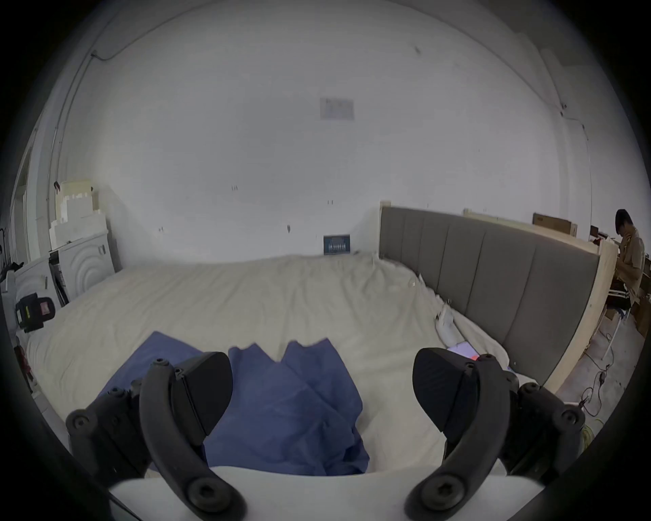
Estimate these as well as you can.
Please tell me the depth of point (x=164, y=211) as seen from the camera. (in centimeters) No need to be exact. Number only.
104

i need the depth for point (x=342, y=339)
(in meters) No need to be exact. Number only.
0.47

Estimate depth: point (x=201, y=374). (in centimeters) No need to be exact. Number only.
6

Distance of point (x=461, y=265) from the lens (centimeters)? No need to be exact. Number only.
49

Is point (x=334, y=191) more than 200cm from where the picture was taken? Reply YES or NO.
NO

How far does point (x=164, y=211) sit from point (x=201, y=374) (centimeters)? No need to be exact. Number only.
153

